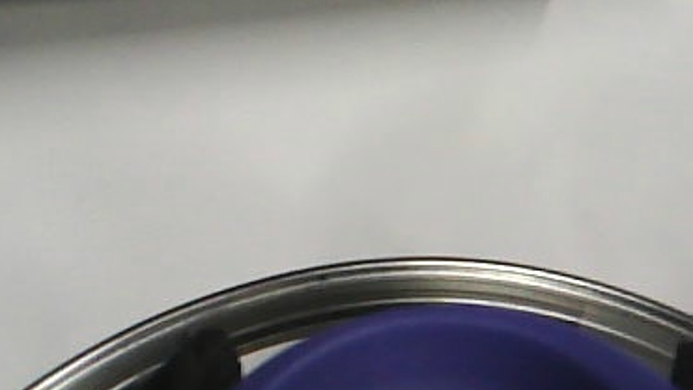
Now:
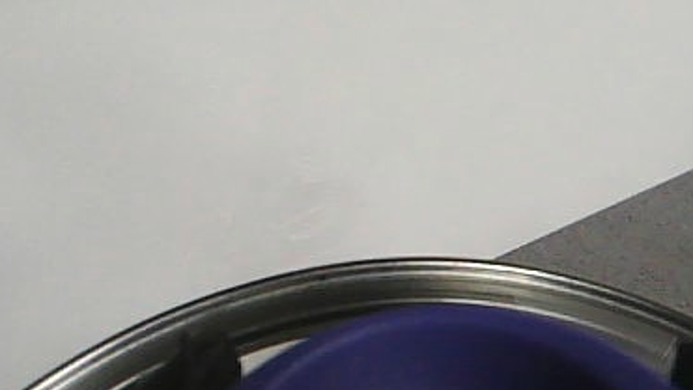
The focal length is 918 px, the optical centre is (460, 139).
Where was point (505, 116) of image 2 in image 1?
[585, 226]
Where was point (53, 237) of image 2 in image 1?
hidden
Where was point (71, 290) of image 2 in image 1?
hidden
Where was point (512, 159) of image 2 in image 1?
[590, 267]
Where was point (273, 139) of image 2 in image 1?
[373, 240]
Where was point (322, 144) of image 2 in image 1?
[416, 247]
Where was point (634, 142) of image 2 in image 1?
out of view
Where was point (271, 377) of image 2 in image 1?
on the gripper
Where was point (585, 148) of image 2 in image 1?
[661, 259]
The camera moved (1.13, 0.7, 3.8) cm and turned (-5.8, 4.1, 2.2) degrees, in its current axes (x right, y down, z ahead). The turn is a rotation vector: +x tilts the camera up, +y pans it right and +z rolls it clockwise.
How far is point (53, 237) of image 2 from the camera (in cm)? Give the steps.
Match in image 1: hidden, so can't triangulate
Depth by eye ~ 39.7 cm
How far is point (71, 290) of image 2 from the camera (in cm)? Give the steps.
Match in image 1: hidden, so can't triangulate
Depth by eye ~ 41.3 cm
